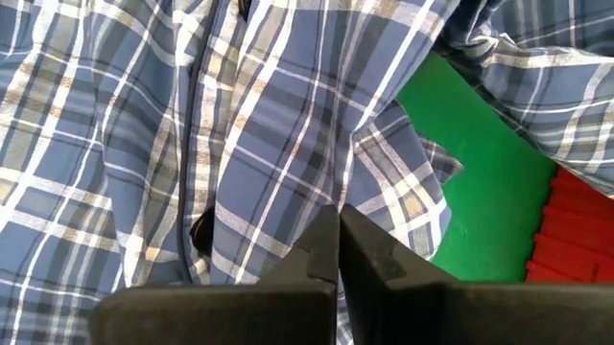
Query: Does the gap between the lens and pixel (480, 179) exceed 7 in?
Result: yes
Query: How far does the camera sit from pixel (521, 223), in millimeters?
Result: It's 340 mm away.
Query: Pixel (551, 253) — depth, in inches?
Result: 13.1 in from the camera.
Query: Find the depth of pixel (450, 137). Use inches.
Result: Somewhere near 11.5 in.
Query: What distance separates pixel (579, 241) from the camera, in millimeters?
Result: 311 mm from the camera.
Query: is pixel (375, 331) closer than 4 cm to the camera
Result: no
